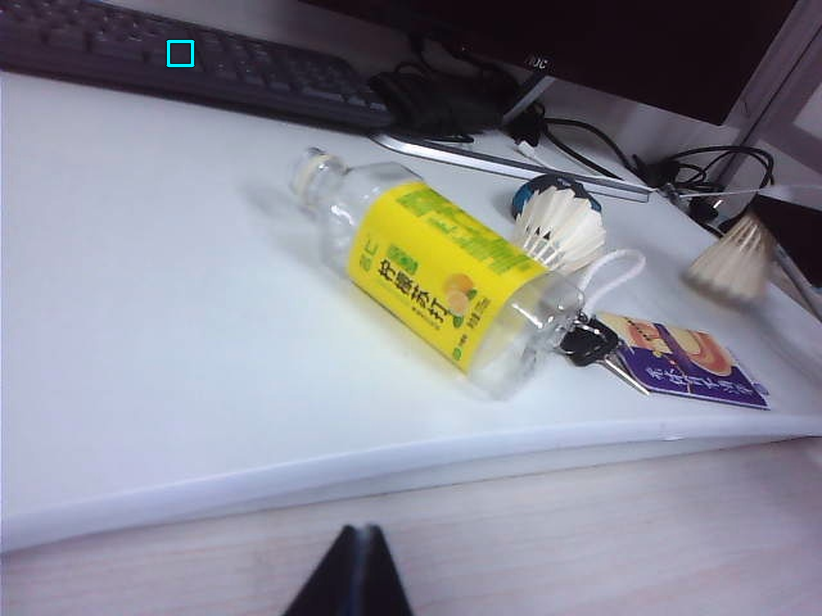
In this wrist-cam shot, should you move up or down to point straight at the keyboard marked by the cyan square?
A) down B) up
B
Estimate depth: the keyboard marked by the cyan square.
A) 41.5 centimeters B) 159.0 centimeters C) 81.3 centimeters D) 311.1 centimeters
A
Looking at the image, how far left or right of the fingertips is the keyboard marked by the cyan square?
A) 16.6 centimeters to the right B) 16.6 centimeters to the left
B
